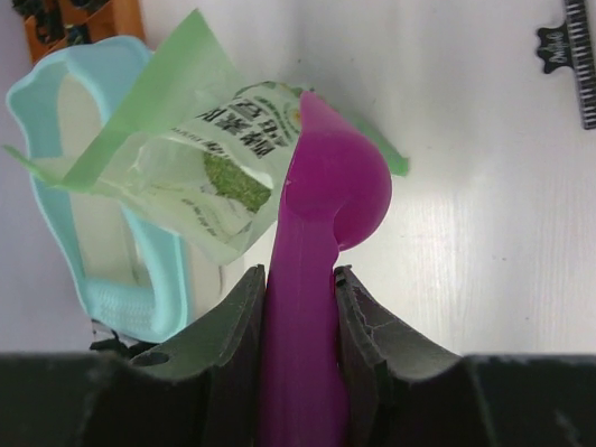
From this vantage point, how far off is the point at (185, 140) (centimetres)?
31.7 cm
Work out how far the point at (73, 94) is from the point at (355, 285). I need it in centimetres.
82.0 cm
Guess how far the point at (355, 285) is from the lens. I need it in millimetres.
122 mm
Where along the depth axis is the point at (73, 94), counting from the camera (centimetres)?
78.4 cm
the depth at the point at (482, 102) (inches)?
16.5 in
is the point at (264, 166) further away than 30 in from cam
no
